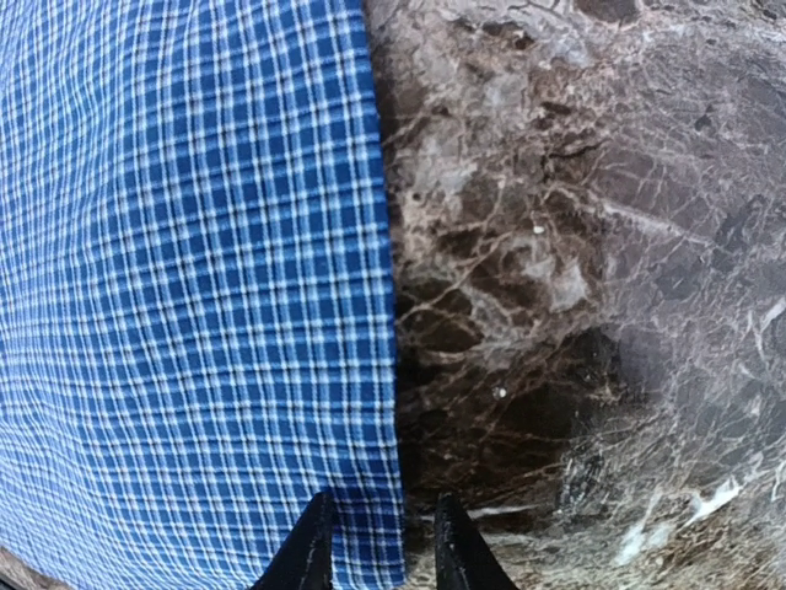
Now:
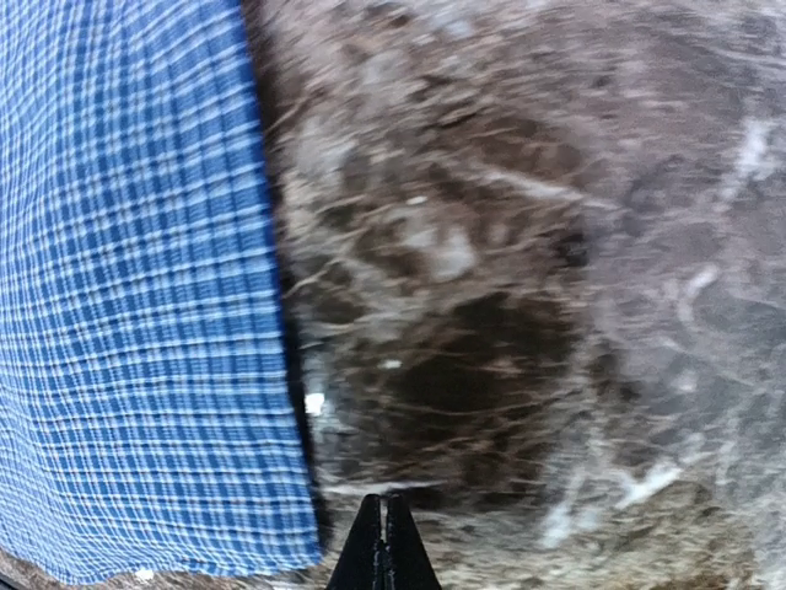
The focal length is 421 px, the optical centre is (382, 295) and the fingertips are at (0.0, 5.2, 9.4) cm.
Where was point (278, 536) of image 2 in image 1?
[365, 567]
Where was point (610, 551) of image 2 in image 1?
[673, 565]
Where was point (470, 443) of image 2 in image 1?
[566, 468]
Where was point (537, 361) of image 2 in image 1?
[634, 389]
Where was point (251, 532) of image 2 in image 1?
[334, 561]
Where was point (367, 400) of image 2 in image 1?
[473, 428]
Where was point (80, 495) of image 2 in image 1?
[135, 523]
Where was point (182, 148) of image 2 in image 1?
[279, 153]
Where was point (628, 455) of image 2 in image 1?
[700, 475]
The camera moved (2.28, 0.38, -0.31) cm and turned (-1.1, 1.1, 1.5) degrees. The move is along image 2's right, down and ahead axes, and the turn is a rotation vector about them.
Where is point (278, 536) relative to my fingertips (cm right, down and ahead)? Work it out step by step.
Match in image 1: (365, 567)
Lens distortion: too large to triangulate
Depth by eye ≈ 9.9 cm
Right of the camera ≈ -2.8 cm
Down from the camera ≈ 6.5 cm
From the fingertips = (right, down, depth) − fingertips = (-2.8, 6.5, 9.9) − (0.0, 5.2, 9.4) = (-2.8, 1.3, 0.5) cm
Between the fingers? maybe
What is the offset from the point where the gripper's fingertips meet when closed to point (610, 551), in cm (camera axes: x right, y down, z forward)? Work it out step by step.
Match in image 1: (673, 565)
Lens distortion: too large to triangulate
Depth by eye ≈ 9.6 cm
Right of the camera ≈ 6.8 cm
Down from the camera ≈ 7.6 cm
From the fingertips = (right, down, depth) − fingertips = (6.8, 7.6, 9.6) − (0.0, 5.2, 9.4) = (6.8, 2.4, 0.2) cm
Between the fingers? no
